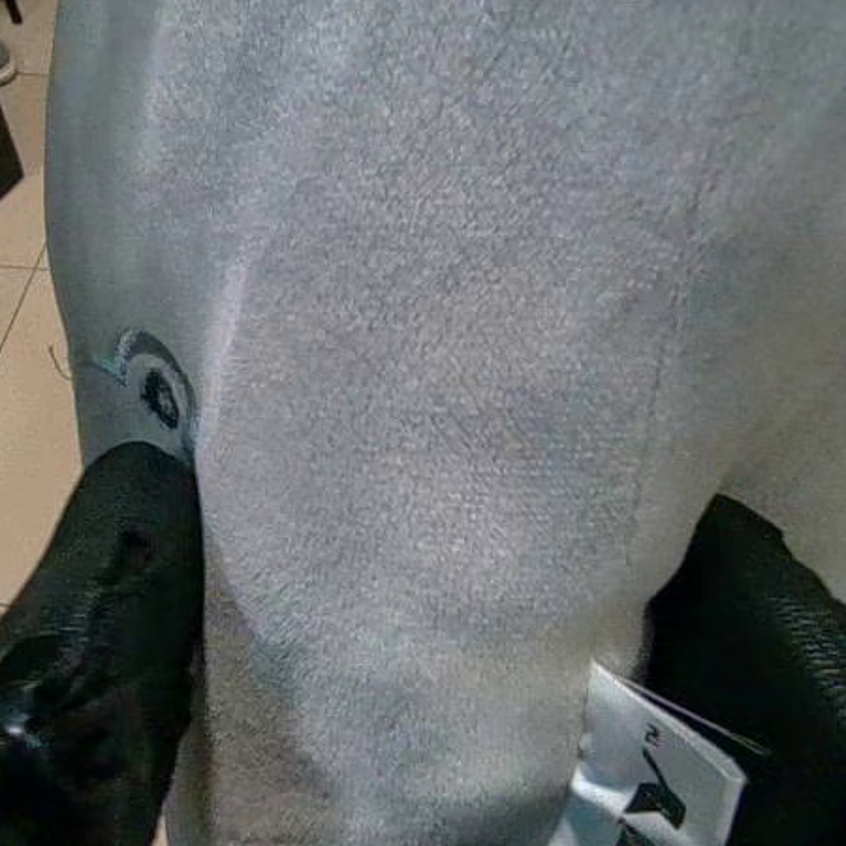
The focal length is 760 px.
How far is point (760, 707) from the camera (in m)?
0.069
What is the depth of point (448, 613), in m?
0.069
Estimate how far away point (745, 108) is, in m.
0.057
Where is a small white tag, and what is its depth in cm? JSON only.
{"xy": [638, 775], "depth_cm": 7.1}
